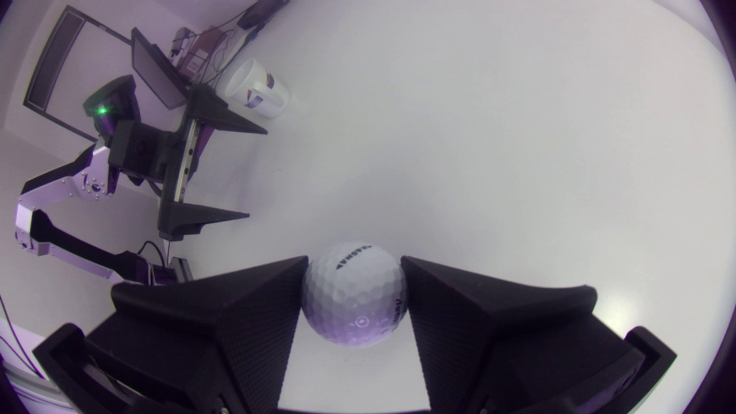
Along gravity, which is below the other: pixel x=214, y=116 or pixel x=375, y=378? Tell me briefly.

Of pixel x=214, y=116 and pixel x=375, y=378, pixel x=375, y=378 is lower.

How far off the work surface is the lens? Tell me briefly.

The camera is 23cm above the work surface.

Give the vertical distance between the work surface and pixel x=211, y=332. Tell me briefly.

Relative to the work surface, the height of pixel x=211, y=332 is 21cm.

